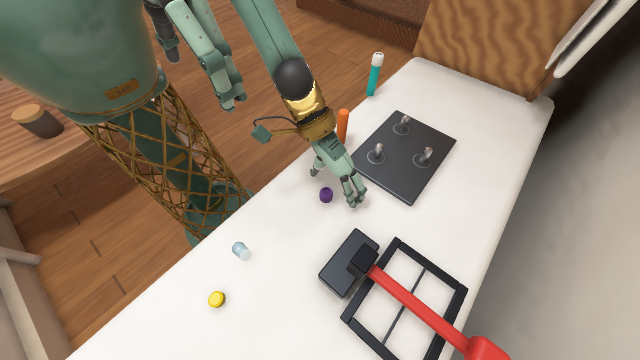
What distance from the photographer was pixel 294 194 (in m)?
0.446

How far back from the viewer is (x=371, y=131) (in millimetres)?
541

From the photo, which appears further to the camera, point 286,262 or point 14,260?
point 14,260

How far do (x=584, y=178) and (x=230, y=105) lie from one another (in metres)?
0.705

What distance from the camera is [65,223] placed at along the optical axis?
4.267 feet

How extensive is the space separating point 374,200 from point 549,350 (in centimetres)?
31.4

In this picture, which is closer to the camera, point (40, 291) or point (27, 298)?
point (27, 298)

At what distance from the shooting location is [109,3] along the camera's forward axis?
0.352m

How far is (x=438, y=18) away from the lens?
627 millimetres

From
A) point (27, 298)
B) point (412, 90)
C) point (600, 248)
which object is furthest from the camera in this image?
point (27, 298)

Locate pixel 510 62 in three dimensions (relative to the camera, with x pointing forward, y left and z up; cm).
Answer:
(58.8, -49.5, 30.5)

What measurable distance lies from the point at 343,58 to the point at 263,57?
7.425 feet

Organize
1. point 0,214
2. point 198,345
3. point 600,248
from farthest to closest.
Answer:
point 0,214
point 600,248
point 198,345

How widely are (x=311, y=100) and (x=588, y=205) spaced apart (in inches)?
21.47

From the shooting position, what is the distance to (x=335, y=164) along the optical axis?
1.156ft

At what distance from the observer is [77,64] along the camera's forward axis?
358 mm

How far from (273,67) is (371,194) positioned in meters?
0.283

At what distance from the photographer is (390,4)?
222.0 cm

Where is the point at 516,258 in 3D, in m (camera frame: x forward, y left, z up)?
(0.517, -0.449, -0.179)

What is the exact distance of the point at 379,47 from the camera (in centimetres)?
239.6

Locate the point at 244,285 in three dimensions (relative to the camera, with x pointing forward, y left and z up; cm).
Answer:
(35.6, 11.9, -16.6)

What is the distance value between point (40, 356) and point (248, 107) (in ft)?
5.539

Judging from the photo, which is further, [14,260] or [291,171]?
[14,260]
